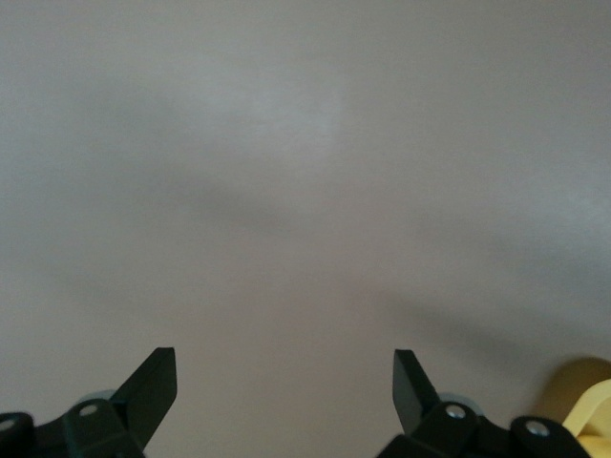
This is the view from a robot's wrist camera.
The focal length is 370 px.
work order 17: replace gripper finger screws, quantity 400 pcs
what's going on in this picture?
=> two black gripper fingers reach in from the bottom over a plain greyish surface with soft shadows, and part of a yellow object shows at the lower right.
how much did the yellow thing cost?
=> can't tell from the photo
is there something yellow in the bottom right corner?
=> yes, there is
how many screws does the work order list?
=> it lists 400 pcs.
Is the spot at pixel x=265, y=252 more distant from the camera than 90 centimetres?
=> no
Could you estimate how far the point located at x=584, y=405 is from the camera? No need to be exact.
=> approximately 32 centimetres
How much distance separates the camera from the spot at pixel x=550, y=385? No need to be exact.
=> approximately 34 centimetres
